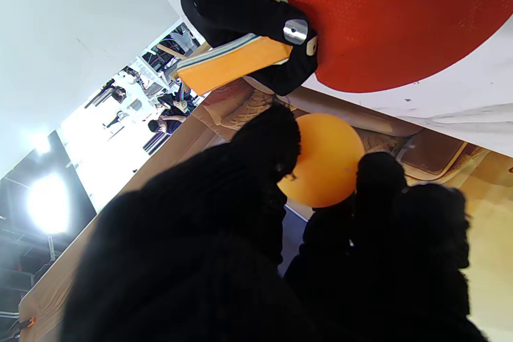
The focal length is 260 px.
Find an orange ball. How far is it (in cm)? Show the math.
Position in the image: (318, 185)
Edges: (311, 206), (336, 117)
Apparent size = √((336 − 311)² + (206 − 117)²) = 92 px
Actual size ≈ 4.3 cm
Depth = focal length × actual size ÷ apparent size = 260 × 4.3 ÷ 92 = 12.2 cm
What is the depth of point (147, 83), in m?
2.743
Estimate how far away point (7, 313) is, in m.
2.513
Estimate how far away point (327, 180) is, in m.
0.114
